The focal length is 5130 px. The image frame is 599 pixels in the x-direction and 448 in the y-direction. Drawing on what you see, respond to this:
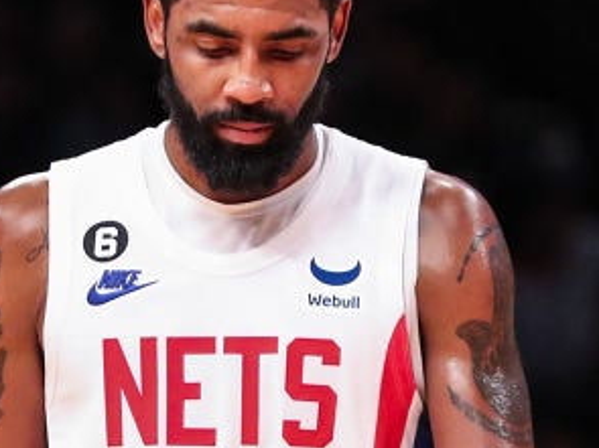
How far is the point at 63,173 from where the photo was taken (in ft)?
28.9

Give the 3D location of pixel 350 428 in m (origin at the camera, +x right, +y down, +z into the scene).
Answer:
(0.08, 0.33, 8.31)

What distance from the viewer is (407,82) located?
18.9 metres

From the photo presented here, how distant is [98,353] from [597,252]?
9649mm

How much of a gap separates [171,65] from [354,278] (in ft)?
1.51

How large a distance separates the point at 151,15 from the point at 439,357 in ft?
2.45

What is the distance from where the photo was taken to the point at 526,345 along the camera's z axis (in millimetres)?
17520

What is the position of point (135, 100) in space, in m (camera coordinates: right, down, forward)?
(-0.62, -0.46, 19.22)

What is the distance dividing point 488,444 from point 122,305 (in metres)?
0.69

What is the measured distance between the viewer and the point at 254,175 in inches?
331

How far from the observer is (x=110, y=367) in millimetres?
8411

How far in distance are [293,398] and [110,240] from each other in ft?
1.63

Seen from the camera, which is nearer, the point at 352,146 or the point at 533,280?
the point at 352,146

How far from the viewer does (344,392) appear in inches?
327

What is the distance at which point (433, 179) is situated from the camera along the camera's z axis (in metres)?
8.66

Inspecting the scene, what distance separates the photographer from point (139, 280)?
27.8ft

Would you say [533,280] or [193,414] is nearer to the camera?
[193,414]

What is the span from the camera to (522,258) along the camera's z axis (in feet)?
58.2

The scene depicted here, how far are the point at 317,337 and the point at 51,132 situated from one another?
10559mm

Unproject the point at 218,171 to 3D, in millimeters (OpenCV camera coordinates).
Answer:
(-133, -87, 8430)

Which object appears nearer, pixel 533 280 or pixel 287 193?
pixel 287 193
